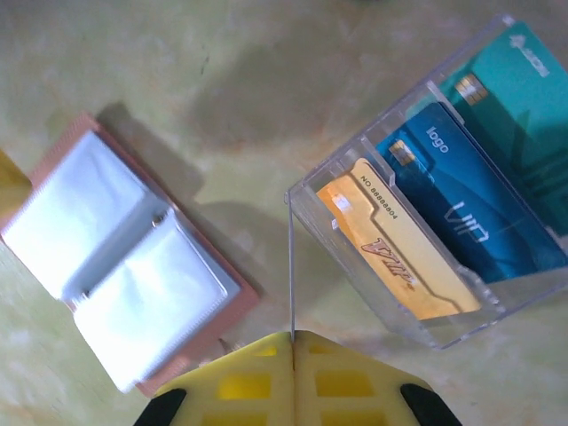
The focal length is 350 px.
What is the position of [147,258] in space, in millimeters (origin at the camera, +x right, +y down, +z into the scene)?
(-85, 28, 210)

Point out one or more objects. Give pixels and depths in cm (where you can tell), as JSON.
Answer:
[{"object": "credit cards", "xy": [461, 209], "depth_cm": 15.2}, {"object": "clear box", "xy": [312, 193]}]

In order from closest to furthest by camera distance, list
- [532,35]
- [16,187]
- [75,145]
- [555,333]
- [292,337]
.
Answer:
[292,337] < [532,35] < [16,187] < [555,333] < [75,145]

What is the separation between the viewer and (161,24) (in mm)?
206

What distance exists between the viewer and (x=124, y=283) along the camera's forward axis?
21.4cm

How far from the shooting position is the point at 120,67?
0.211m

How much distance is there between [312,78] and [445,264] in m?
0.123

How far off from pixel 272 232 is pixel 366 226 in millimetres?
61

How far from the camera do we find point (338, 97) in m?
0.198

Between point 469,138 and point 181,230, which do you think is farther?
point 181,230

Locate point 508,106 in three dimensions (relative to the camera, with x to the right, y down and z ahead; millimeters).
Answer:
(88, -42, 135)

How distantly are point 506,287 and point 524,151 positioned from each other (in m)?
0.064

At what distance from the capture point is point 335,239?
0.676ft

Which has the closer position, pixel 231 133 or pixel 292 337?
pixel 292 337

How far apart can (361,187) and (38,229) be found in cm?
20.3

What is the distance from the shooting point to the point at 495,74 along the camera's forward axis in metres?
0.132

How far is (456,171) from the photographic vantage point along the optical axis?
14.6cm

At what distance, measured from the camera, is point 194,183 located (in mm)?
213
